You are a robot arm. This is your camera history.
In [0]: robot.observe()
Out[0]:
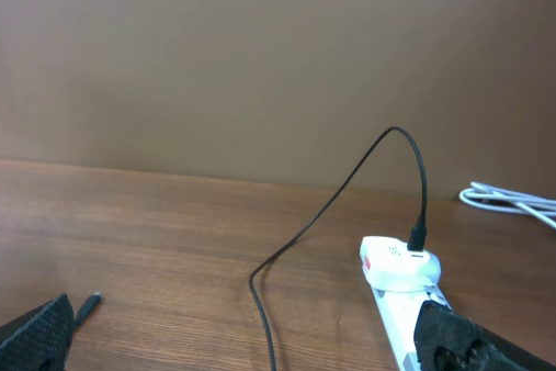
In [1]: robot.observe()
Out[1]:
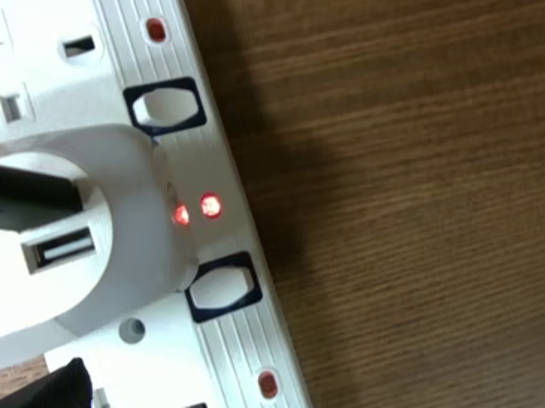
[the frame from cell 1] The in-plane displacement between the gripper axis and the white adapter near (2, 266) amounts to 0.068 m to the left and 0.019 m up.
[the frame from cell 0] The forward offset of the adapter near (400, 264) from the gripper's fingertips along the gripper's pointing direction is 0.209 m.
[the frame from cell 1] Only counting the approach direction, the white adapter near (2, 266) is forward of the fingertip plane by 0.016 m.
